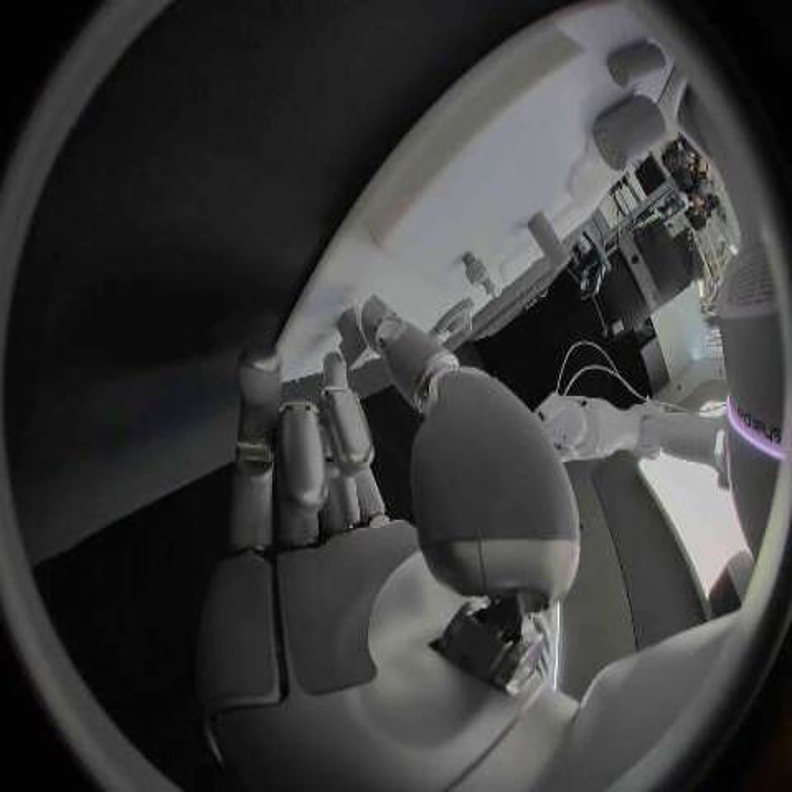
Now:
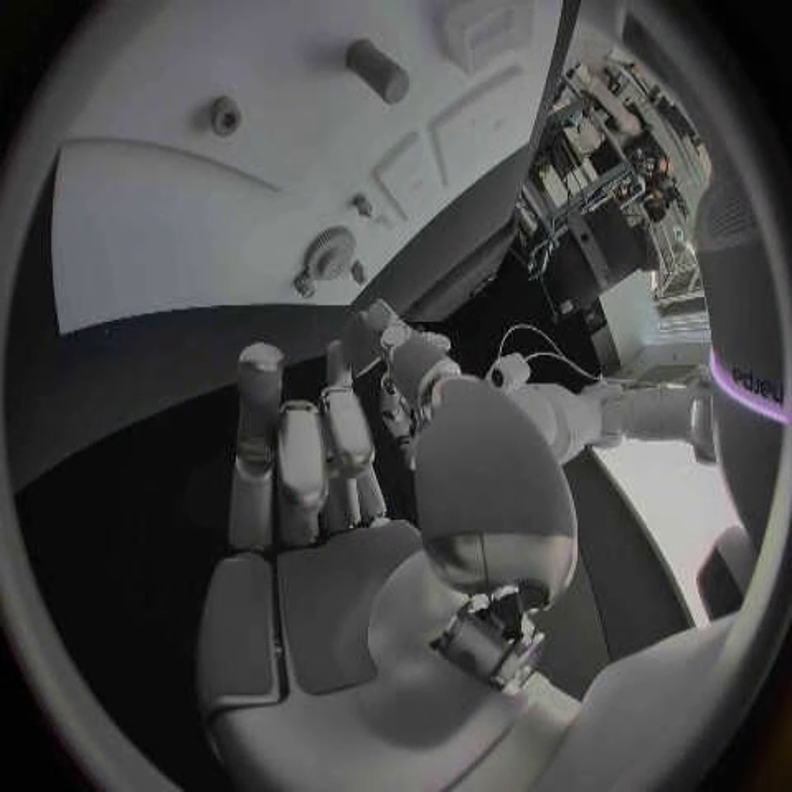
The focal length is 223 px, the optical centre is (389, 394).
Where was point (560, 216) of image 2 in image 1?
[611, 239]
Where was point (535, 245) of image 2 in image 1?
[587, 264]
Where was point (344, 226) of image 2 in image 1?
[469, 296]
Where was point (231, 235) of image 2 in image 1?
[412, 314]
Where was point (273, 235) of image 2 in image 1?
[431, 310]
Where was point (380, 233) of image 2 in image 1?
[485, 294]
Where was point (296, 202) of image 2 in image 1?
[454, 289]
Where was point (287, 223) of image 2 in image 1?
[443, 302]
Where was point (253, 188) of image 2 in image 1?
[439, 286]
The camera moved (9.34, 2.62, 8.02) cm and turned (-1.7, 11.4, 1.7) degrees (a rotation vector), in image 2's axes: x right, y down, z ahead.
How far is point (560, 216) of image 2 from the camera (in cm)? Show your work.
Match in image 1: (611, 239)
Lens distortion: too large to triangulate
Depth ≈ 73.3 cm
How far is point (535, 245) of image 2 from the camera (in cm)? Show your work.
Match in image 1: (587, 264)
Lens distortion: too large to triangulate
Depth ≈ 94.0 cm
